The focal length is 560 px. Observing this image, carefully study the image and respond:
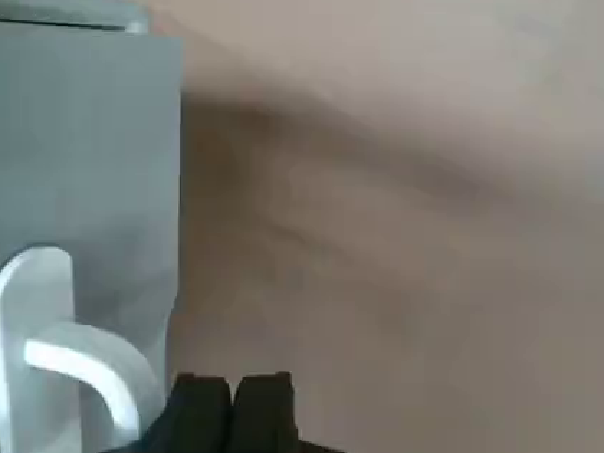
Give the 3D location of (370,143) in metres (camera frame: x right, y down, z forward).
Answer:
(0.042, -0.052, 0.353)

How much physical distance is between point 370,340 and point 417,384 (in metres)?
0.045

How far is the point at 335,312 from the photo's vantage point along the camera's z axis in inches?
15.37

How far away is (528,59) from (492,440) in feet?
0.822

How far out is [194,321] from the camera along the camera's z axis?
1.380ft

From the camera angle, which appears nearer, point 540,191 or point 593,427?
point 540,191

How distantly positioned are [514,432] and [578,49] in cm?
24.6

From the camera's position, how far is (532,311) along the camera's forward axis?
358 millimetres

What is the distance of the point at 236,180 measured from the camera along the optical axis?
381 millimetres

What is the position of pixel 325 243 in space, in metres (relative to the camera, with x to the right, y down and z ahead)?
(0.015, 0.012, 0.378)

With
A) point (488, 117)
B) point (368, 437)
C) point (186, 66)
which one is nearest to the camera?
point (488, 117)

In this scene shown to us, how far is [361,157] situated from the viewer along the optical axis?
35.7 cm

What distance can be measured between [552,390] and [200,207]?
264 millimetres

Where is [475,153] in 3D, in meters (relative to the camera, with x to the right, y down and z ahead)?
(0.103, -0.044, 0.341)

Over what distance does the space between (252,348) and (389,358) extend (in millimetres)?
100

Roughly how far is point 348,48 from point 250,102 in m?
0.071

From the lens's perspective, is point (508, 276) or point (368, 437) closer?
point (508, 276)

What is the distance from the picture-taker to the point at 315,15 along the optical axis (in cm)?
34.0

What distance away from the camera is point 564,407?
37.0 centimetres

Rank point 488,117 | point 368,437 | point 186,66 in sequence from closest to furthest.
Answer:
point 488,117 < point 186,66 < point 368,437

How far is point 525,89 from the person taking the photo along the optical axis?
0.325 meters

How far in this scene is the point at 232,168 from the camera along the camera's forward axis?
379 mm
